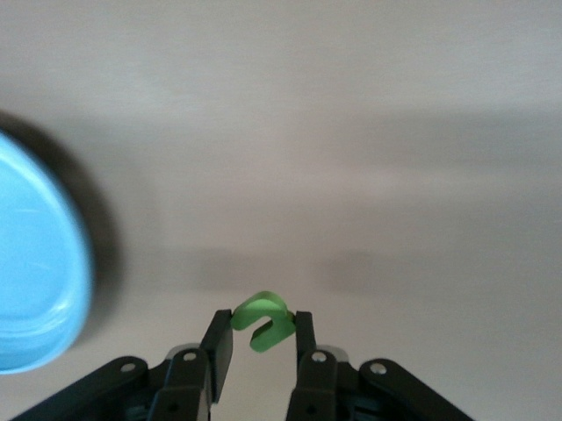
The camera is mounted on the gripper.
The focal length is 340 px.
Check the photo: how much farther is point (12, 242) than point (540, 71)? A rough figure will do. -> 62 millimeters.
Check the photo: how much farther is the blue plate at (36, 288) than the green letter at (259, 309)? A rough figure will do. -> 108 millimeters.
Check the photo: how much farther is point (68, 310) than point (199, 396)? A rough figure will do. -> 158 millimeters.
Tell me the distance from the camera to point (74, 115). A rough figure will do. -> 219 millimeters.
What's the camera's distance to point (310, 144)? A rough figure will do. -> 209 millimeters.
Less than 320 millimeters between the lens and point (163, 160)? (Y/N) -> Y.
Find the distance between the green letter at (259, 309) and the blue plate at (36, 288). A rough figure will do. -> 208 millimeters.
